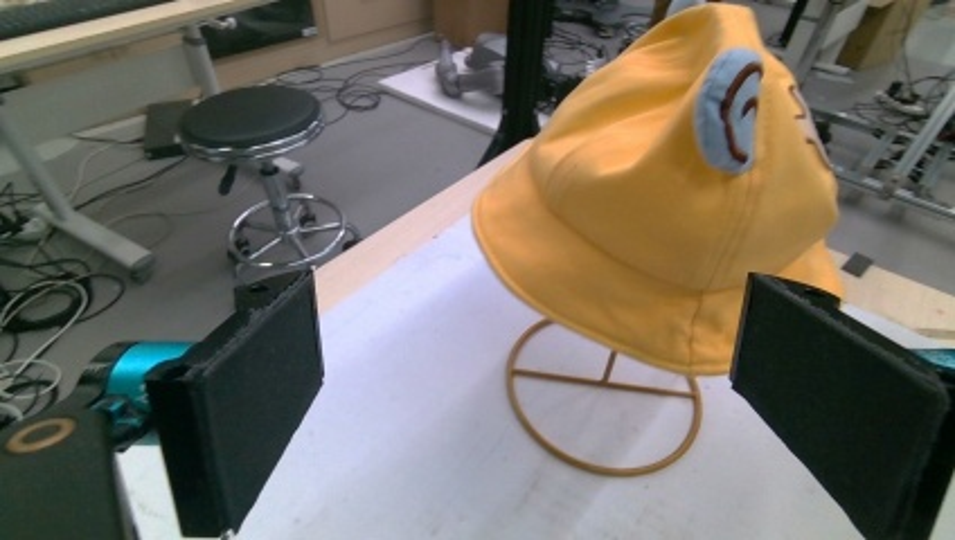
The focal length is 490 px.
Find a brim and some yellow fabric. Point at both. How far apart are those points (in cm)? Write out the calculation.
Brim: at (667, 325), depth ≈ 22.8 cm
Yellow fabric: at (625, 232), depth ≈ 21.8 cm
Gap in the image plane ≈ 4.8 cm
Depth gap = 22.8 − 21.8 = 1.0 cm
Total distance = √(gap in the image plane² + depth gap²) = √(4.8² + 1.0²) = 4.9 cm
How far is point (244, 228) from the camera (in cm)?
148.6
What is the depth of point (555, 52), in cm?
285.8
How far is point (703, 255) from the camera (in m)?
0.21
